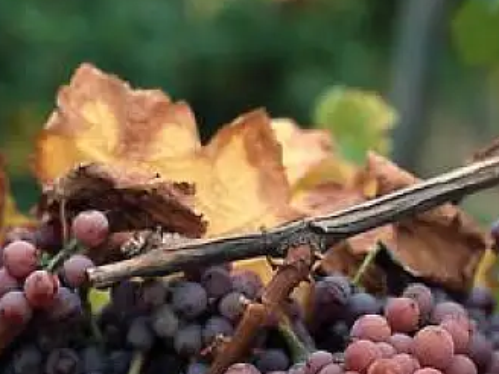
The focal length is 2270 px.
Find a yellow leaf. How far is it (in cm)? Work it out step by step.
Position in the image: (168, 149)
Edge pixels: (55, 113), (286, 192)
Size in the image = √((286 - 55)² + (192 - 113)²) = 244 px
Actual size ≈ 10.4 cm
Depth = focal length × actual size / size in the image = 2270 × 10.4 / 244 = 96.8 cm
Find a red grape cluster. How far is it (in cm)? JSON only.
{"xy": [50, 345], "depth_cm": 90.9}
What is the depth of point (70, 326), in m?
0.912
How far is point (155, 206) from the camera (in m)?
0.902
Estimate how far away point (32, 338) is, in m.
0.914
